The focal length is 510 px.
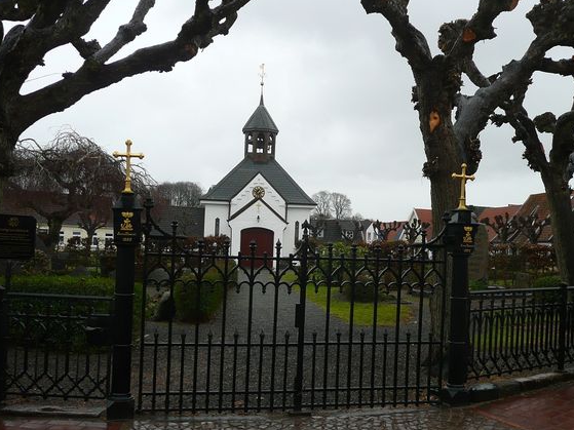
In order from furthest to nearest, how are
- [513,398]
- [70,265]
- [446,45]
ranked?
[70,265] → [446,45] → [513,398]

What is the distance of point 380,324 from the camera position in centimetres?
1169

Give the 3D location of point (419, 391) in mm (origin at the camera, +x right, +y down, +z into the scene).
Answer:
(1606, 2143, 6094)

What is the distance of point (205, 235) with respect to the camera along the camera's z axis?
3963 cm

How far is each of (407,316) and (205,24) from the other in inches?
356

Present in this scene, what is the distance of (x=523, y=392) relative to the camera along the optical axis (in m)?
6.20

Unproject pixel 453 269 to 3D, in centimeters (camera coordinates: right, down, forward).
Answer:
(194, 63, 586)

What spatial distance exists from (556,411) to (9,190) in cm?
1828

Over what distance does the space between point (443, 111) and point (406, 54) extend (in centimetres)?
96

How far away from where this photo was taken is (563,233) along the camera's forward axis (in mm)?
11220

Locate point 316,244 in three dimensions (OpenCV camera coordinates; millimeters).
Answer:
(1448, 1448, 24729)

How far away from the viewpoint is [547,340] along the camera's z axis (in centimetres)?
685

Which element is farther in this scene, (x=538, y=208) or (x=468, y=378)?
(x=538, y=208)

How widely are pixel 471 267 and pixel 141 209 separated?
12.4 m

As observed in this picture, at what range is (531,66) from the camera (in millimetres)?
8275

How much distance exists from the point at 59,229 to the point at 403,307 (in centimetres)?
1128

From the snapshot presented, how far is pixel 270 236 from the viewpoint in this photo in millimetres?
39433

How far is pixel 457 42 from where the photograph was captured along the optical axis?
7.17 meters

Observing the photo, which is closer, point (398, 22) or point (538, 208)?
point (398, 22)

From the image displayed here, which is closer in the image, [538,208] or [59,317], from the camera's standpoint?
[59,317]

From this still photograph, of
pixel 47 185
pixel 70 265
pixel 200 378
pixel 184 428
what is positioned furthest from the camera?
pixel 70 265

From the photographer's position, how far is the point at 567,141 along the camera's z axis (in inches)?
430

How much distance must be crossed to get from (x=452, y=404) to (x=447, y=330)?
1346mm
